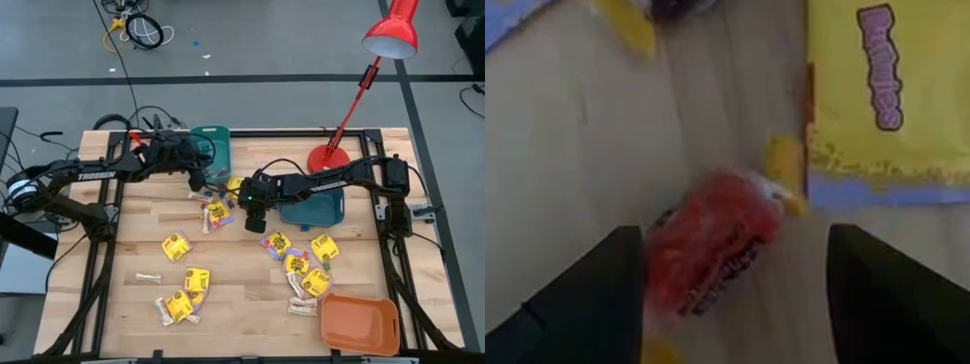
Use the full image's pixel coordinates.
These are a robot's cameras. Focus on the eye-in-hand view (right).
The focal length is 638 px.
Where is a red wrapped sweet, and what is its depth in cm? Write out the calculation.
Pixel: (709, 247)
Edge pixels: (676, 207), (741, 272)
Span in the image = sqrt((741 - 676)^2 + (272 - 207)^2) = 92 px
Real span ≈ 1.6 cm
Distance = focal length * real span / span in the image = 638 * 1.6 / 92 = 11.1 cm
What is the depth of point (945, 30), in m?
0.124
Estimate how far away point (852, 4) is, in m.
0.125
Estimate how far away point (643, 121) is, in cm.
12.6
